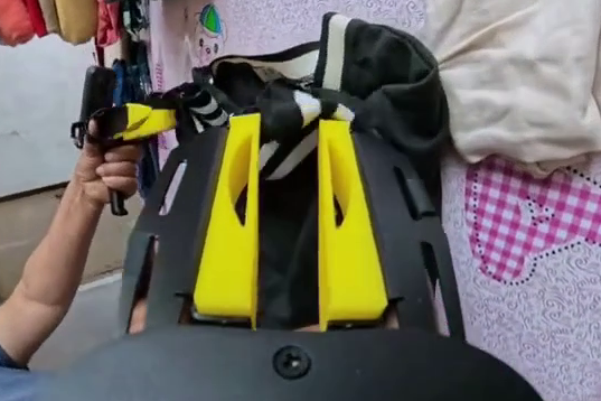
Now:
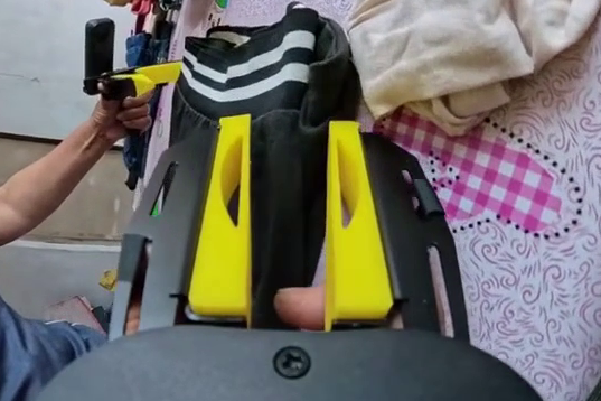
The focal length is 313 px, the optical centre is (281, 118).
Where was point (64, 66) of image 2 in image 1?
[37, 110]
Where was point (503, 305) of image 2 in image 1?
[592, 294]
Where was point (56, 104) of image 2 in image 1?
[43, 150]
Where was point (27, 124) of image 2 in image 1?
[20, 179]
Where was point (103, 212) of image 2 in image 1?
[121, 236]
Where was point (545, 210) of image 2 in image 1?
out of view
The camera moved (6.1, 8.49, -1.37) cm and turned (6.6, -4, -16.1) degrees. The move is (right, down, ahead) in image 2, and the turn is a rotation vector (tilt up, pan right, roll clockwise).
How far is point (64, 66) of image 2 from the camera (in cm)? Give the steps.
Match in image 1: (37, 110)
Lens distortion: too large to triangulate
Estimated depth ≈ 204.9 cm
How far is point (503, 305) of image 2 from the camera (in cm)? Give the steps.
Match in image 1: (592, 294)
Lens distortion: too large to triangulate
Estimated depth ≈ 9.5 cm
